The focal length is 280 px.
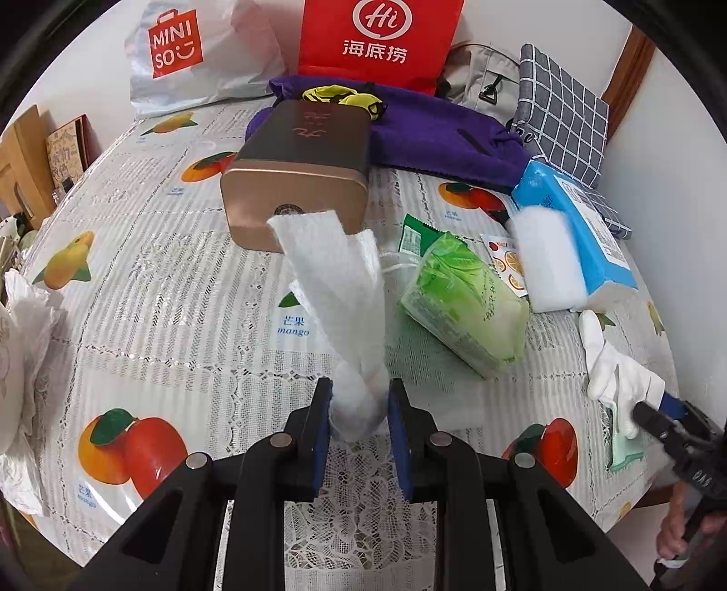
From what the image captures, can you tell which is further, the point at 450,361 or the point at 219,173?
the point at 219,173

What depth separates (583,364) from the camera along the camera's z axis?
175mm

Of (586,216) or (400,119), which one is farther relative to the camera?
(400,119)

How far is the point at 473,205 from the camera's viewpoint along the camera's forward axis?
0.241 metres

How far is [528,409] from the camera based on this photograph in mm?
150

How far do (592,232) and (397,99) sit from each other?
12.89 inches

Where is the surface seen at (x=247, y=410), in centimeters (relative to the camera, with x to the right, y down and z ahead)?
(-5.4, 4.6, 12.3)

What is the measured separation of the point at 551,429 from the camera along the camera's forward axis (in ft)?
0.476

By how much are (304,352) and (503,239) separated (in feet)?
0.664

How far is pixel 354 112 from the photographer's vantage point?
0.565 ft

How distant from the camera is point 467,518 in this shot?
0.046 meters

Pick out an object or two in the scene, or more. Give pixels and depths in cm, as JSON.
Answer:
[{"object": "white cloth strip", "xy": [336, 282], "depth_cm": 9.5}, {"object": "gold tin", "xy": [299, 181], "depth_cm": 12.6}]

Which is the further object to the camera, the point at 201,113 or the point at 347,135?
the point at 201,113

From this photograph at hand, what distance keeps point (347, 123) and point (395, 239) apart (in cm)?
9.2

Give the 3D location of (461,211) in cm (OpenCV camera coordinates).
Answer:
(9.4, -9.6, 23.3)

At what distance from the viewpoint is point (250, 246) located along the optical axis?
16.7cm

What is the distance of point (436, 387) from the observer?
5.75 inches

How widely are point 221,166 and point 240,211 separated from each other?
0.389ft
